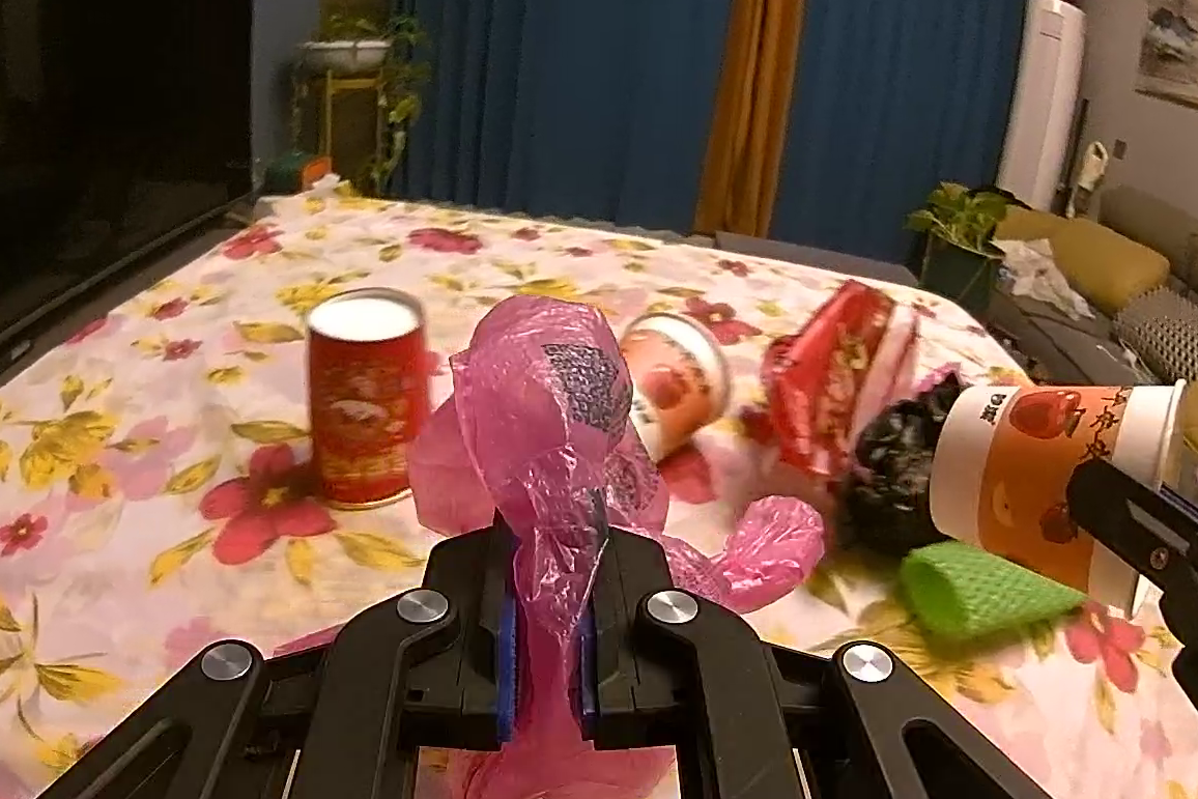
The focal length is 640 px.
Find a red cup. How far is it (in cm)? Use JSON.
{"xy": [362, 414], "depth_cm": 25.8}
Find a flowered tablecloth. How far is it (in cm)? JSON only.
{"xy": [66, 480], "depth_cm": 24.8}
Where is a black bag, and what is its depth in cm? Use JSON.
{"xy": [892, 480], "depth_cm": 25.4}
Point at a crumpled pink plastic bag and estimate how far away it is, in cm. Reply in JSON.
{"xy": [544, 427], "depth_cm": 9.5}
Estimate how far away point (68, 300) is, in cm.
105.1
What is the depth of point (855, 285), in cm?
34.5
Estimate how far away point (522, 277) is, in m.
0.54
